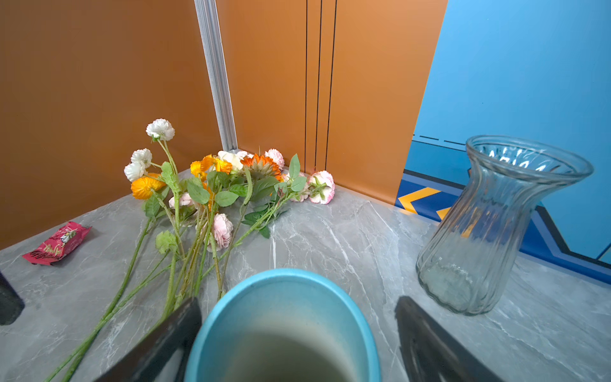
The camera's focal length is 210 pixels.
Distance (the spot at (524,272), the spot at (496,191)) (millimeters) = 252
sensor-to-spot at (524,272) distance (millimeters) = 358
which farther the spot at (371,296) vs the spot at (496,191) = spot at (371,296)
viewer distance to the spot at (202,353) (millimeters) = 81
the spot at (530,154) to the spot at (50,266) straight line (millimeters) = 731
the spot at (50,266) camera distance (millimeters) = 375
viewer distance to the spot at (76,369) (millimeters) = 255
